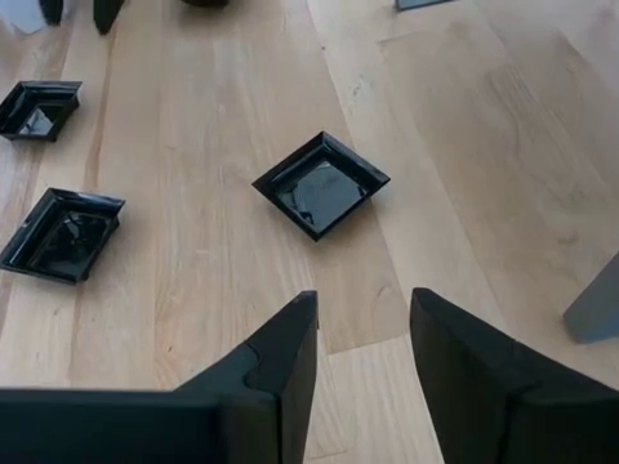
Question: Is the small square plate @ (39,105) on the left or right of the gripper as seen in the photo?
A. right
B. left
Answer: B

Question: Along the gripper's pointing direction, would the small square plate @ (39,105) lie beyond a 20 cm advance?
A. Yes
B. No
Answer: A

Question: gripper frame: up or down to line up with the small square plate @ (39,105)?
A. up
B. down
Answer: A

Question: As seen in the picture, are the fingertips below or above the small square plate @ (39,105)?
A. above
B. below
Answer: B

